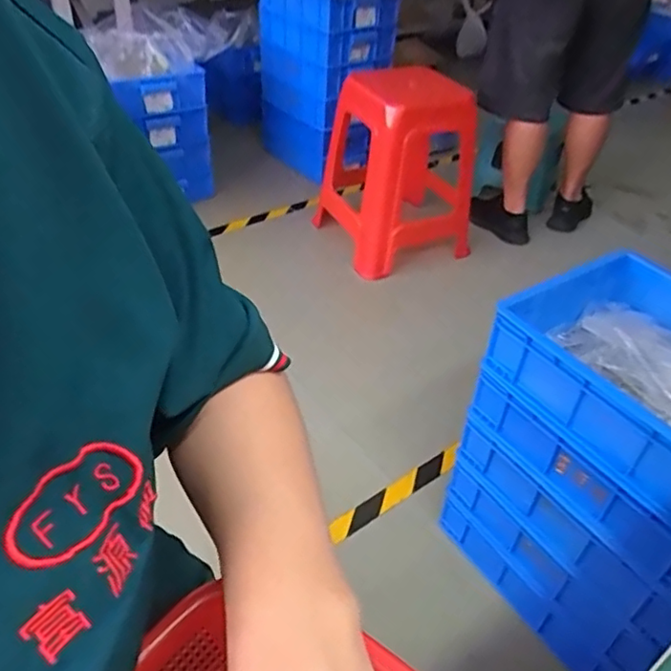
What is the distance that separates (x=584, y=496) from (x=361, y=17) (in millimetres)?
1585

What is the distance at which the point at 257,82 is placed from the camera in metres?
2.265

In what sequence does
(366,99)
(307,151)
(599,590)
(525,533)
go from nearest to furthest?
1. (599,590)
2. (525,533)
3. (366,99)
4. (307,151)

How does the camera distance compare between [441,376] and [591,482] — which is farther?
[441,376]

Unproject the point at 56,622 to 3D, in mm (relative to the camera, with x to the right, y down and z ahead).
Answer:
(-87, 89, 186)

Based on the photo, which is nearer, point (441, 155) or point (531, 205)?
point (531, 205)

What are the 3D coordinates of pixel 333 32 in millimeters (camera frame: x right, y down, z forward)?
(-7, -915, 1812)

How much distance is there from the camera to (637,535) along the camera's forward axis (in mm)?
741

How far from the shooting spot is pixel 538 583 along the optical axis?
36.30 inches

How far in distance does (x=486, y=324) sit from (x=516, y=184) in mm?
475

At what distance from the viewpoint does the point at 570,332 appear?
894 millimetres

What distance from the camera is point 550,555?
0.884 meters

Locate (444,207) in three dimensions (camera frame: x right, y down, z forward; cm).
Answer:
(34.0, -39.6, 186.0)

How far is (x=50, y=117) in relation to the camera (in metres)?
0.185

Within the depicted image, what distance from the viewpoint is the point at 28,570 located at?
181 mm

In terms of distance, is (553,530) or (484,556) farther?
(484,556)

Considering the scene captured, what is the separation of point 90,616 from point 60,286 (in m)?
0.107

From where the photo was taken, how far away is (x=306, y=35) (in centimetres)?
185.1

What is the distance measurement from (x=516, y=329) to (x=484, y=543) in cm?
42.3

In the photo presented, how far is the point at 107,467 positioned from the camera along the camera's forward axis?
0.664 feet

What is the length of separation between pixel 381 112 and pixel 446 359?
76.0 centimetres

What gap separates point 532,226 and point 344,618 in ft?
6.309

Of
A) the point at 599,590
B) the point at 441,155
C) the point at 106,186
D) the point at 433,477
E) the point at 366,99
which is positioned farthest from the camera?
the point at 441,155
